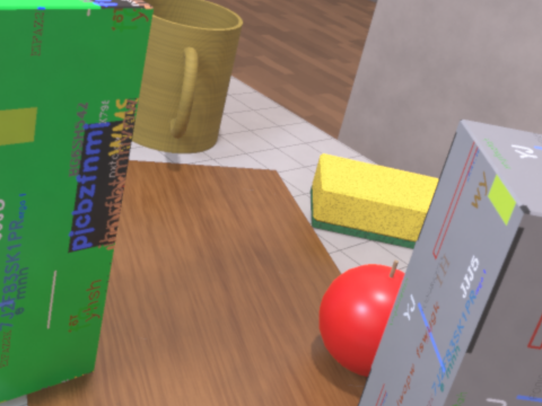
I want to know how far the box at (15,164) is from the camera.
[a] 13.0 inches [b] 8.5 inches [c] 19.8 inches [d] 30.1 inches
Answer: [a]
I want to know how far the mug at (177,60) is from the camera.
[a] 12.7 inches [b] 25.0 inches
Answer: [b]
I want to know how far the sponge at (369,201) is from the camera.
[a] 23.7 inches [b] 48.5 inches
Answer: [a]
